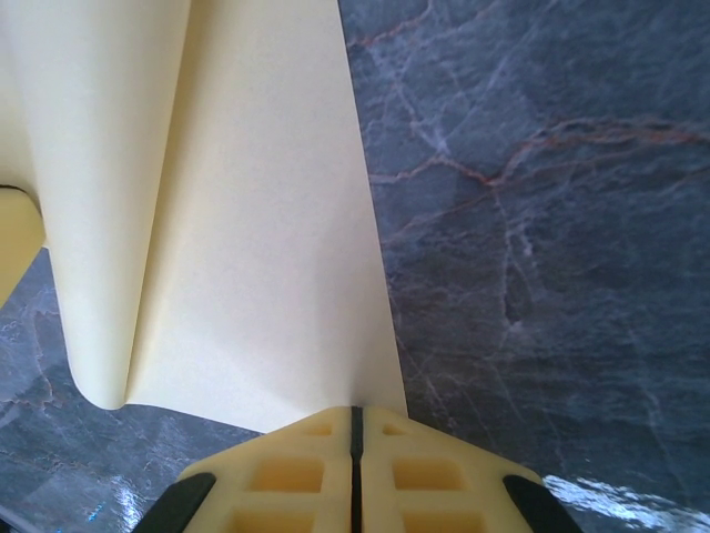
Locate the paper with one point. Return JSON. -> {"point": [255, 222]}
